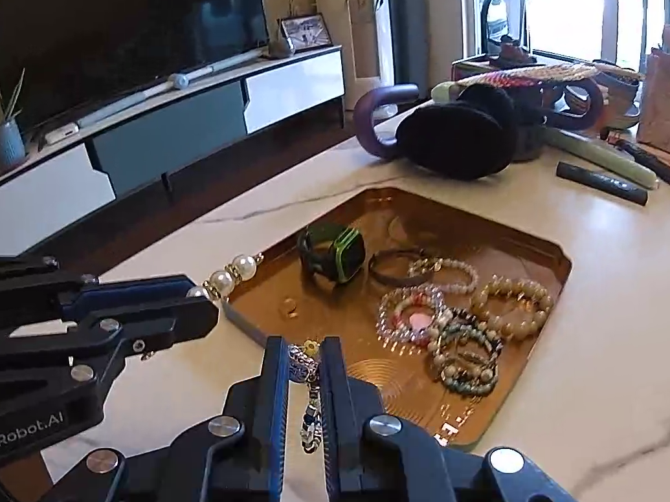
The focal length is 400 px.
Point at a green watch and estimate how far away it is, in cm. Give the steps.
Position in the image: (332, 250)
Edge pixels: (297, 244), (365, 260)
Span in the image = sqrt((365 - 297)^2 + (260 - 244)^2) = 70 px
Physical span: about 6.5 cm
Depth = focal length * physical span / span in the image = 400 * 6.5 / 70 = 37.1 cm
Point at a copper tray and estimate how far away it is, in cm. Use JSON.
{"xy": [281, 303], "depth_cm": 34.8}
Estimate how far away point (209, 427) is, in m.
0.08
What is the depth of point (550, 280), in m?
0.32
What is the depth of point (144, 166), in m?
1.22
